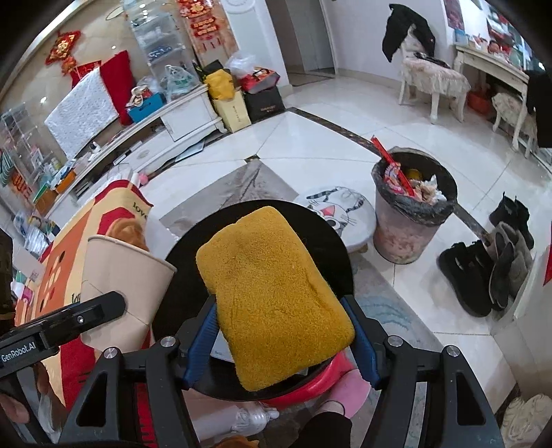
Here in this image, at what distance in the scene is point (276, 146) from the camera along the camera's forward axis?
48.36 inches

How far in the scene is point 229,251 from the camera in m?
0.121

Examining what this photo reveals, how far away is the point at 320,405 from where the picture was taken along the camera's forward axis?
0.417m

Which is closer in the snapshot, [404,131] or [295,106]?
[404,131]

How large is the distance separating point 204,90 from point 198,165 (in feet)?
2.091

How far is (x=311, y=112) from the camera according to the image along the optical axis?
4.896ft

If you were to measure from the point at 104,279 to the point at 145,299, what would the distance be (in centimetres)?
3.7

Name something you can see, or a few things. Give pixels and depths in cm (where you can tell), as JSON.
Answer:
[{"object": "mustard-yellow sponge", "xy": [272, 289], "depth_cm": 10.3}, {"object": "black bin", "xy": [178, 275]}, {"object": "grey bin", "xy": [406, 227], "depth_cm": 46.1}]

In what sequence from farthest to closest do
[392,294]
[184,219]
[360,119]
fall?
[360,119] → [184,219] → [392,294]

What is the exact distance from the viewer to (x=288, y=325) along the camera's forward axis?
0.303ft

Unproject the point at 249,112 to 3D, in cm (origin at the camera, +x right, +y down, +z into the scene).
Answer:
(-23.3, -112.2, 153.5)

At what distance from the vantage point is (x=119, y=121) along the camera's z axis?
4.260 feet

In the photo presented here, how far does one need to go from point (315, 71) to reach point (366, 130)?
253.0 centimetres

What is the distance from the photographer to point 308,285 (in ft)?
0.331

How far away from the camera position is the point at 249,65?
1.273 metres

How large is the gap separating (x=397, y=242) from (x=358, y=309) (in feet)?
1.744

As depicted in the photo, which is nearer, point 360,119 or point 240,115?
point 360,119

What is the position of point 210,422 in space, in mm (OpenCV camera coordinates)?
(-113, 302, 255)
